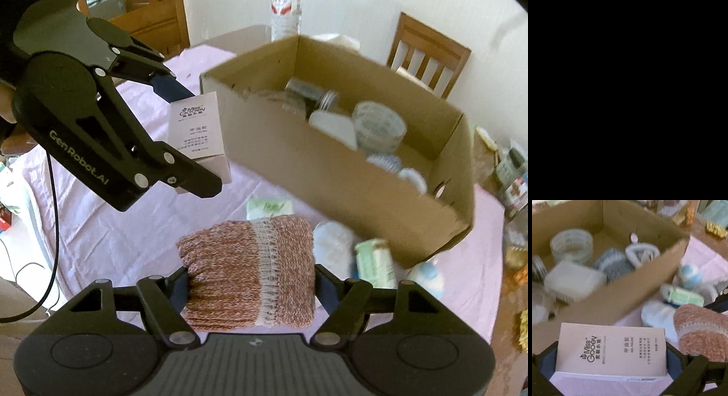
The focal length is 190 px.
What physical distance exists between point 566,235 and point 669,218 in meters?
0.294

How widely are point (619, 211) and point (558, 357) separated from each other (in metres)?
0.327

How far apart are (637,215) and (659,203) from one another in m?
0.214

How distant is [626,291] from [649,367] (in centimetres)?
12.7

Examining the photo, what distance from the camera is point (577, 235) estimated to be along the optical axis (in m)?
0.360

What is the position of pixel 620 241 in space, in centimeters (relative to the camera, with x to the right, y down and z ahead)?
(-1.9, -12.5, 40.8)

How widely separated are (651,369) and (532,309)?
8.44 inches

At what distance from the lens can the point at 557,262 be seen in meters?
0.324

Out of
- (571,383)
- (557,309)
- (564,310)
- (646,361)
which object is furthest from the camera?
(557,309)

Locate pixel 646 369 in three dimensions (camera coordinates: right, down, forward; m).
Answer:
(0.011, 0.045, 0.114)

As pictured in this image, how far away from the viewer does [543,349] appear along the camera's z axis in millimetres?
185

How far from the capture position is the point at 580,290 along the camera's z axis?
27.8 centimetres

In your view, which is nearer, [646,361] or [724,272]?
[646,361]

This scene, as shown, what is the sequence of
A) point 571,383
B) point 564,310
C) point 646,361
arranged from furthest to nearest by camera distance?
point 571,383, point 564,310, point 646,361

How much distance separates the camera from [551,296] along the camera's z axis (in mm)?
266

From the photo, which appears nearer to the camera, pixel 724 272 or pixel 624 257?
pixel 624 257

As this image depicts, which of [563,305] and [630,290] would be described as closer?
[630,290]

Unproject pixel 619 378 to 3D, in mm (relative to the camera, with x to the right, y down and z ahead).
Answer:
(-6, 52, 116)

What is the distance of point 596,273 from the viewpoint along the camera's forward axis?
0.300 meters

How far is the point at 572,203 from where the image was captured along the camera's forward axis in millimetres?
325

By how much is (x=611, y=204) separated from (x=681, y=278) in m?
0.205

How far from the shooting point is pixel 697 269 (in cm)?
32.2

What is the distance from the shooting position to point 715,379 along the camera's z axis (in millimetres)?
84
